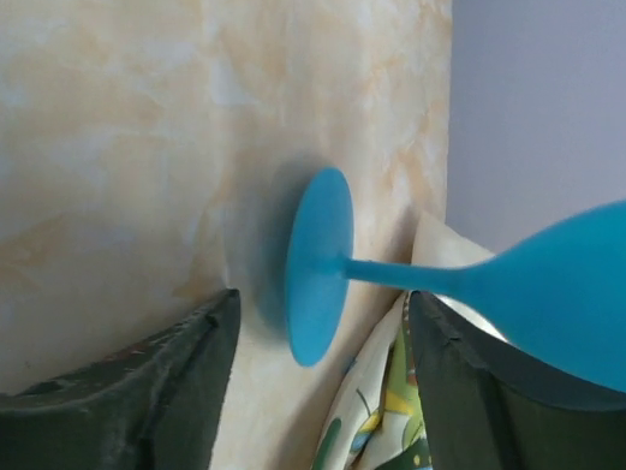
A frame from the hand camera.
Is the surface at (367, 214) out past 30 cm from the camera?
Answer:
No.
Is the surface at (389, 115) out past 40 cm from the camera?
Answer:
No.
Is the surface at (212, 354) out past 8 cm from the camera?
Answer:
Yes.
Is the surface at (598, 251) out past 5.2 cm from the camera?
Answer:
Yes.
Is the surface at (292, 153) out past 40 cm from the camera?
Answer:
No.
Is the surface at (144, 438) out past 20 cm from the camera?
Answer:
No.
